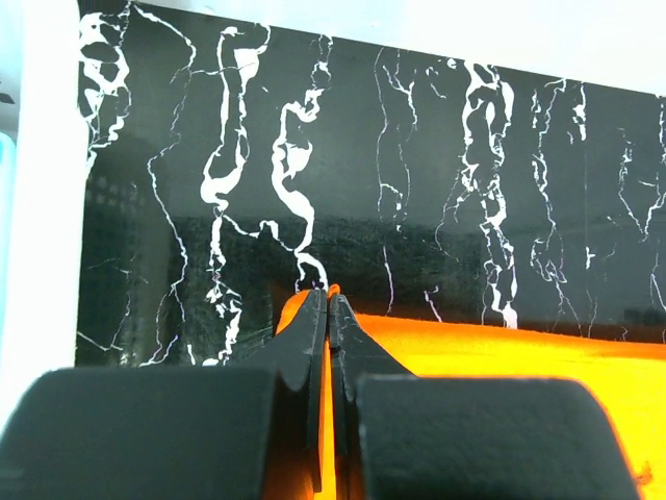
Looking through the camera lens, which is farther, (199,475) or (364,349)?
(364,349)

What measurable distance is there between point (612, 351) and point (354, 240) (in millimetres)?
210

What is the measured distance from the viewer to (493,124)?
10.93 inches

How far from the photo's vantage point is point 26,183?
0.10 m

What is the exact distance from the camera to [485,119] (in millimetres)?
276

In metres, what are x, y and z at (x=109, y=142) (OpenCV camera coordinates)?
(-0.119, -0.059, 0.214)

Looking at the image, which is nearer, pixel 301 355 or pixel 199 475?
pixel 199 475

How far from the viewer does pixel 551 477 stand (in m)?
0.03

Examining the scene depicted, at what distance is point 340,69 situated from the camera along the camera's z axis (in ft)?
0.82

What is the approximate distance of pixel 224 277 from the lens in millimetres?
225

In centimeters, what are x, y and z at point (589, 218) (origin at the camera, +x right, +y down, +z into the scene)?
(18.8, -2.6, 29.6)

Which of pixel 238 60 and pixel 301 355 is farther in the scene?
pixel 238 60

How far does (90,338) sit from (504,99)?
0.30m

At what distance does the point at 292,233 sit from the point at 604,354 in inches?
9.45

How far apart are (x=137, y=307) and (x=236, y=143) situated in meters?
0.10

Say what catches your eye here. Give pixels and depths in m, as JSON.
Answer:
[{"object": "orange t-shirt", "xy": [500, 359], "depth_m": 0.266}]

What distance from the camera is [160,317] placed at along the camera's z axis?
21.6 centimetres

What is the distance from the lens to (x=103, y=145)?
213mm
